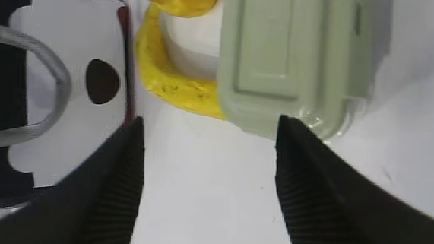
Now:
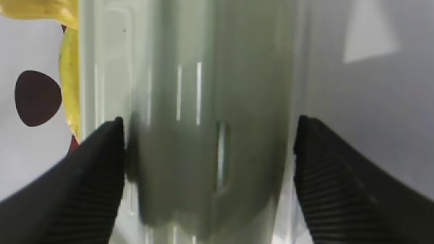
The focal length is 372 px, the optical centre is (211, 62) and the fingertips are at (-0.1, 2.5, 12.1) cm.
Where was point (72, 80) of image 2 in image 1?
[152, 58]
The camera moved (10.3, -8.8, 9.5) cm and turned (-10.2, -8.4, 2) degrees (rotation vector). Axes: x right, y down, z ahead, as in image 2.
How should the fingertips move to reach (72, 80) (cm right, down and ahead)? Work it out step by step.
In image 1: (152, 58)
Lens distortion: small
Corrected for the turn = (152, 58) rotated by (10.2, 8.4, -2) degrees = (205, -8)
Shift in x = 205 - 72 = 133 px
Pixels from centre = 205 - 211 = -6 px
Depth = (focal length * move right - pixels from centre * move ahead) / shift = (372 * 10.3 - (-6) * 9.5) / 133 = (3831.6 - (-57)) / 133 = 3888.6 / 133 = 29.2 cm
Right of the camera = (x - centre x) * depth / focal length = (72 - 211) * 29.2 / 372 = -10.9 cm
Down from the camera = (y - centre y) * depth / focal length = (80 - 62) * 29.2 / 372 = 1.4 cm
From the fingertips = (right, down, depth) - fingertips = (-10.9, 1.4, 29.2) - (-0.1, 2.5, 12.1) = (-10.8, -1.1, 17.1) cm
Between the fingers? no
